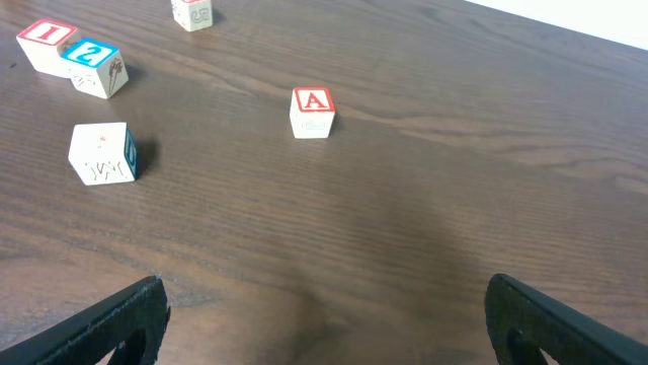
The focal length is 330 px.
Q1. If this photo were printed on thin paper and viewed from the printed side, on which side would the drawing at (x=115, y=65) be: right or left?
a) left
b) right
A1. a

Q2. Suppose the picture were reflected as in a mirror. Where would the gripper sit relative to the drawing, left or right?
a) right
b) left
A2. b

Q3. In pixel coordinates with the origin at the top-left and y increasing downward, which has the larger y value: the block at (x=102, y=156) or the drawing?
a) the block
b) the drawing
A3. a

